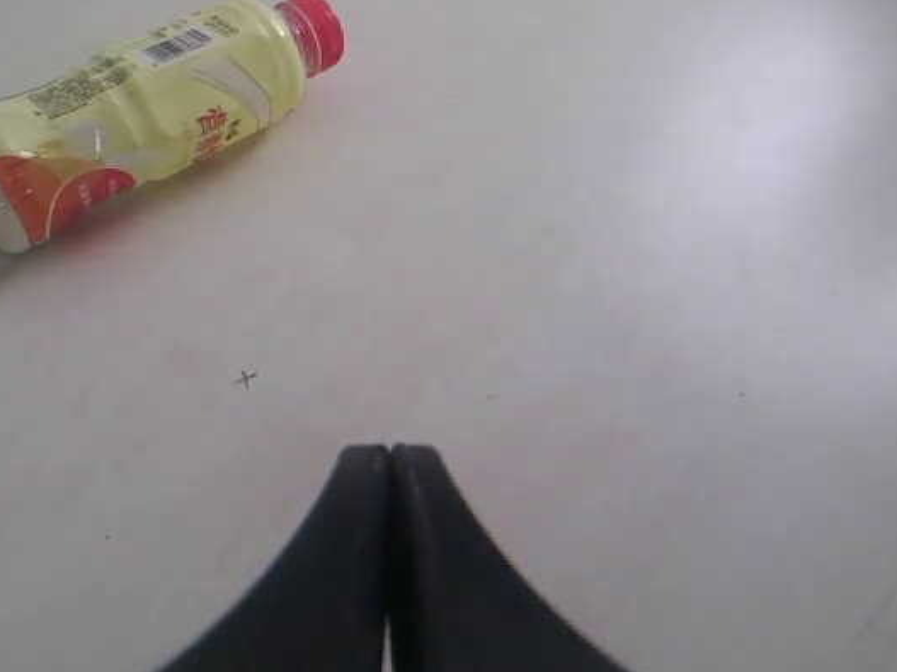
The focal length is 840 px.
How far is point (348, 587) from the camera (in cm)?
8.0
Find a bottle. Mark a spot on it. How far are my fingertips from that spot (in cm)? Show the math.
Where the fingertips would meet: at (399, 508), depth ~ 12.0 cm
Bottle: at (138, 109), depth ~ 36.9 cm
Ahead = object depth - fingertip depth = 36.9 - 12.0 = 24.9 cm
Right of the fingertips ~ -11.1 cm
Down from the fingertips ~ -10.9 cm
Straight-line distance = sqrt(ahead**2 + right**2 + down**2) = sqrt(24.9**2 + (-11.1)**2 + (-10.9)**2) = 29.4 cm
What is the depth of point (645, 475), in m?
0.342
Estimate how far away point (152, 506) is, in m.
0.319
